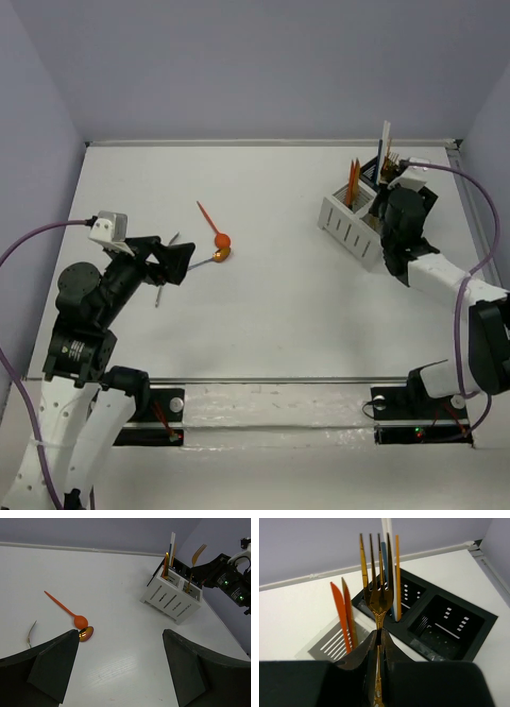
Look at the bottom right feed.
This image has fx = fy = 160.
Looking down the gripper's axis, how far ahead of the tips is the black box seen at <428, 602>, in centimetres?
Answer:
About 7.6 cm
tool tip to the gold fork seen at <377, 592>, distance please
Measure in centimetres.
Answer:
About 3.9 cm
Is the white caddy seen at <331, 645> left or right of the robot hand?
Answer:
Left
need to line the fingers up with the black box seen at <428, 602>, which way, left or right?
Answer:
Right
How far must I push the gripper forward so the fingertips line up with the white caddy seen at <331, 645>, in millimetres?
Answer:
About 34 mm
